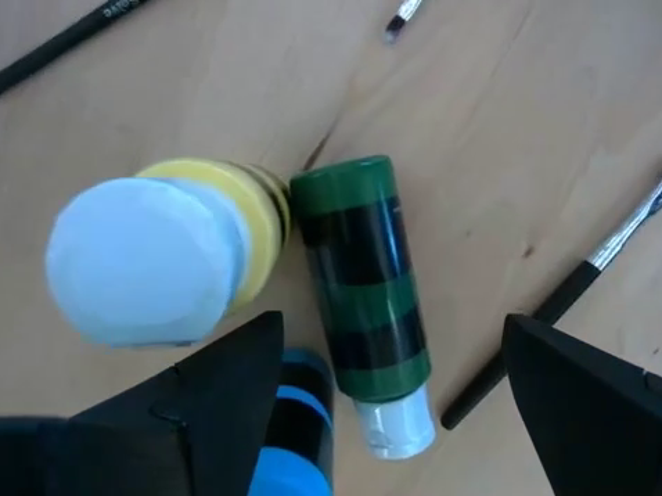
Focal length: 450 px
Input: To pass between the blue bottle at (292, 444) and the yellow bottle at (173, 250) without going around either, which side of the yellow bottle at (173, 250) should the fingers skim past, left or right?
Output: right
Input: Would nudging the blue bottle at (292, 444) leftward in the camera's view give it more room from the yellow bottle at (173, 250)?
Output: no
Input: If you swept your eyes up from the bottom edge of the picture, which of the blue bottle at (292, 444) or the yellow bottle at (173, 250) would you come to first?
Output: the blue bottle
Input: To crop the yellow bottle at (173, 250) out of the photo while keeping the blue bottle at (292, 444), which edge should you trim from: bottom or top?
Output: top
